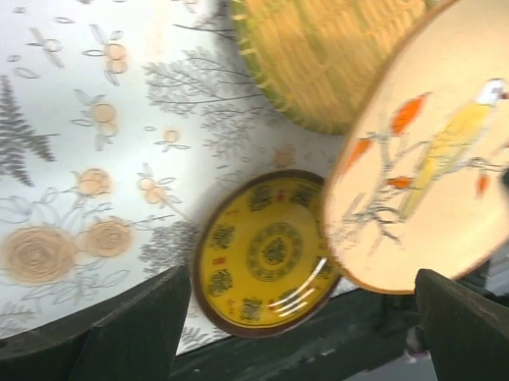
Operator: Is the fingertip distance to the bird plate at (x=484, y=90) shorter than 100 mm? True or false?
Robot: false
